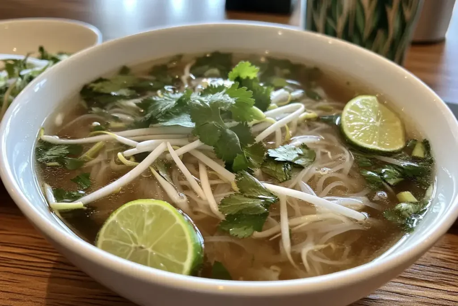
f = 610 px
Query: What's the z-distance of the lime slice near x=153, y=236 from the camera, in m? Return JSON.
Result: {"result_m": 0.258}
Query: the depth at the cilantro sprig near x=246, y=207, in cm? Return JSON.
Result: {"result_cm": 28.5}
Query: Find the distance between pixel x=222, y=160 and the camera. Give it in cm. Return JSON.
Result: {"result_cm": 30.6}
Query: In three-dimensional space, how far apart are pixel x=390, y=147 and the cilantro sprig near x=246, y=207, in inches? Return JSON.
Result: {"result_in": 3.9}
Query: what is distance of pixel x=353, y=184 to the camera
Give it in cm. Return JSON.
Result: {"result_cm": 31.5}
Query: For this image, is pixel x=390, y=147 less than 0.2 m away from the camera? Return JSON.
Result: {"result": false}
